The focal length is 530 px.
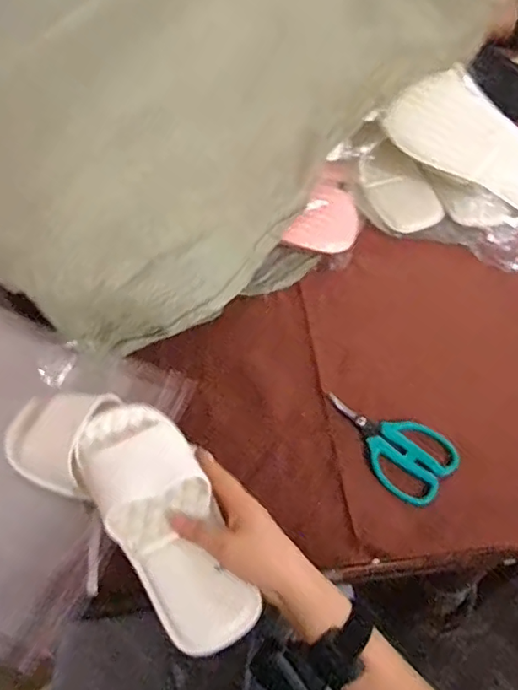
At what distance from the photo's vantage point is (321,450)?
1.874 ft

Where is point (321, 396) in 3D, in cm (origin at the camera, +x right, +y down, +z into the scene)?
(7.2, 5.8, 60.9)

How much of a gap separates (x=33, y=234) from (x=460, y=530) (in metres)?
0.545

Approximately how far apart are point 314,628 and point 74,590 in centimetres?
22.5

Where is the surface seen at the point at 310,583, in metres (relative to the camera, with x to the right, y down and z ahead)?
(0.041, 0.191, 0.429)

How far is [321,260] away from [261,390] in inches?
8.81

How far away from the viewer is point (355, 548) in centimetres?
50.3

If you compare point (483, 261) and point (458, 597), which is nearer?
point (483, 261)

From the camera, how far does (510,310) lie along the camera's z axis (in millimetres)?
693

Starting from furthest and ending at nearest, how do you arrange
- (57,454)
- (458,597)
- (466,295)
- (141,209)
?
(458,597) → (466,295) → (141,209) → (57,454)

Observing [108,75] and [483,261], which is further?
[483,261]

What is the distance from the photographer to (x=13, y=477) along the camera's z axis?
561mm

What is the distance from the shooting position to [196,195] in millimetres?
648

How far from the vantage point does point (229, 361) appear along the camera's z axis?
63.6 centimetres

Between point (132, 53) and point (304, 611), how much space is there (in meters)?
0.620

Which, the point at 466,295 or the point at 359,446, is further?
the point at 466,295

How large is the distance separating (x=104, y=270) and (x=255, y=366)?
0.664ft

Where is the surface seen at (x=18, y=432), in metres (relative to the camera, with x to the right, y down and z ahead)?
(-0.252, 0.092, 0.561)

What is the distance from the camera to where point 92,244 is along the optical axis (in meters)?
0.577

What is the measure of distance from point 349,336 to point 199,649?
402 millimetres

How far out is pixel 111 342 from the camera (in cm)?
62.6

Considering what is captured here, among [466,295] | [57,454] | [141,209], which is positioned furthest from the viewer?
[466,295]

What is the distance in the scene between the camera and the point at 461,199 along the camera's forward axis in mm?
779
